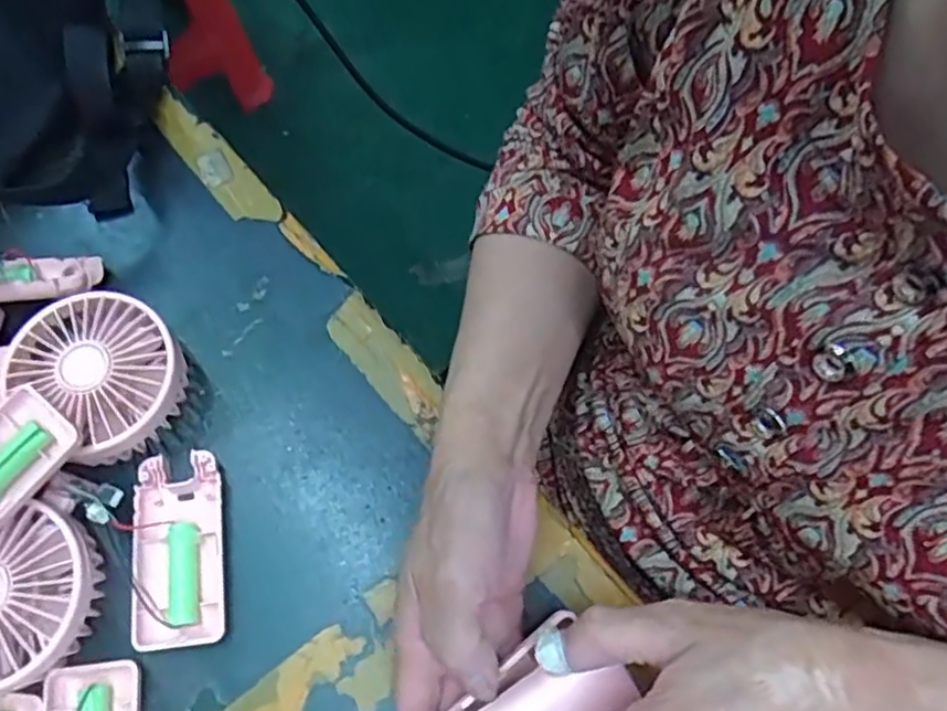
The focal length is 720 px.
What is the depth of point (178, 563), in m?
0.357
